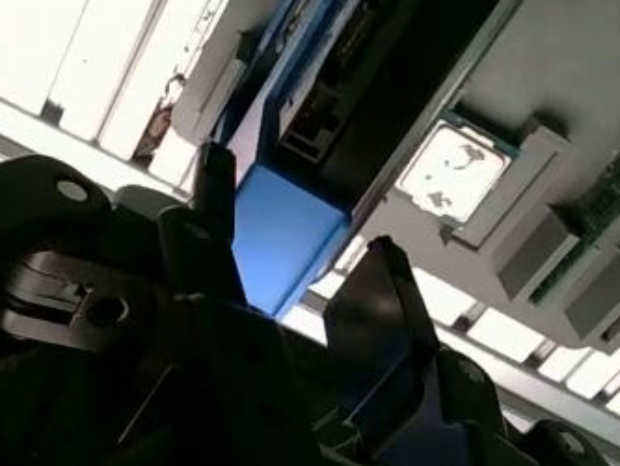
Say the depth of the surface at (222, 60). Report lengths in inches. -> 10.7 in
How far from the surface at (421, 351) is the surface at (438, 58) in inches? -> 1.9 in
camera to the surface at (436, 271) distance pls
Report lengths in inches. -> 12.3 in
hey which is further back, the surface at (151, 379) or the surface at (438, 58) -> The surface at (438, 58)
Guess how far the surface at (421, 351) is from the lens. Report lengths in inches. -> 5.0 in
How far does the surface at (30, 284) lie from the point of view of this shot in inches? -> 3.9 in
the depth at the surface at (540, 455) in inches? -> 4.7 in
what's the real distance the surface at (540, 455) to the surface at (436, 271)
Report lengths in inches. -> 7.6 in
